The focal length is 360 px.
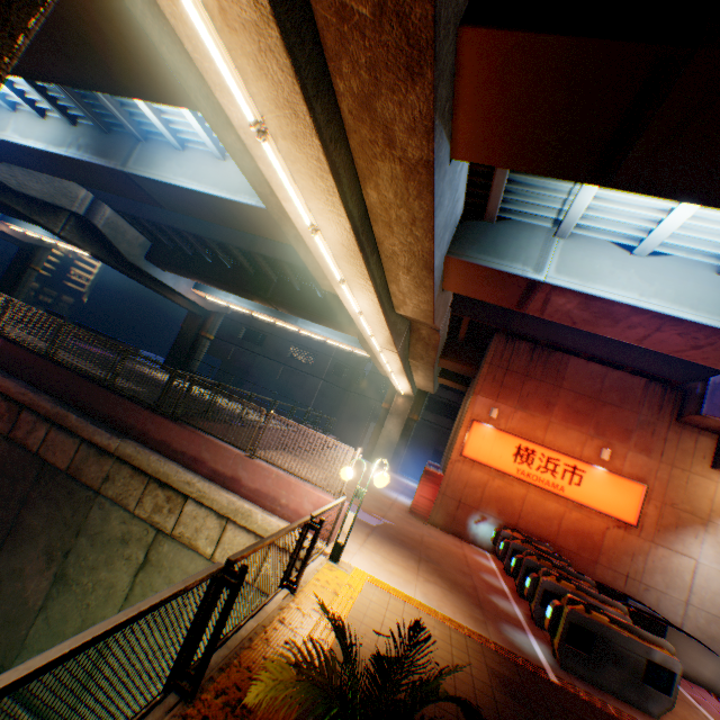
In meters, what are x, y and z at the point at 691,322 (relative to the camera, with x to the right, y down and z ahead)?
(7.41, -0.84, 8.05)

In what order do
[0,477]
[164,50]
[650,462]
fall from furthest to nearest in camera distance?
1. [650,462]
2. [0,477]
3. [164,50]

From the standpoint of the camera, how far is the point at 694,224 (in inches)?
292

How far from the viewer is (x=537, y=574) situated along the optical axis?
9062 mm

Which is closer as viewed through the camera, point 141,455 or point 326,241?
point 326,241

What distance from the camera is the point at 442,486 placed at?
1528 cm

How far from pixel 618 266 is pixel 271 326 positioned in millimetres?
41899

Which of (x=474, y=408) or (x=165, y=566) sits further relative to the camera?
(x=474, y=408)

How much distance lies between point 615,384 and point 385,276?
37.7 ft

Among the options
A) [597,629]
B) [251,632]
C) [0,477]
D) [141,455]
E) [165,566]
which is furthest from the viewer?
[0,477]

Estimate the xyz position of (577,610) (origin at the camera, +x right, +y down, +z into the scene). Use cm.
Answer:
(425, 489, 703)

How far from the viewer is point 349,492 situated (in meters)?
14.6

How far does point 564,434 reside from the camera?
1485cm

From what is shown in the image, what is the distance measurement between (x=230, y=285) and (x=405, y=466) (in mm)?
26580

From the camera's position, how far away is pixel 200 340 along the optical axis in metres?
35.4

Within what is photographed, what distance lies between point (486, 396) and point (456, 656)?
444 inches

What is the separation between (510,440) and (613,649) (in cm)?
864

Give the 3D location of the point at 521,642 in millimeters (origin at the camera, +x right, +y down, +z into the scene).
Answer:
(3232, 5664, 7207)

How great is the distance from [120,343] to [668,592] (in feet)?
138

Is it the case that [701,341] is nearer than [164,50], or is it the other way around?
[164,50]

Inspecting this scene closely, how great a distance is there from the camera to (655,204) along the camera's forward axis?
7.32 meters

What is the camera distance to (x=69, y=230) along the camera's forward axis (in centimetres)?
2227

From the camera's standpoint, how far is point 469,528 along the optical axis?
579 inches
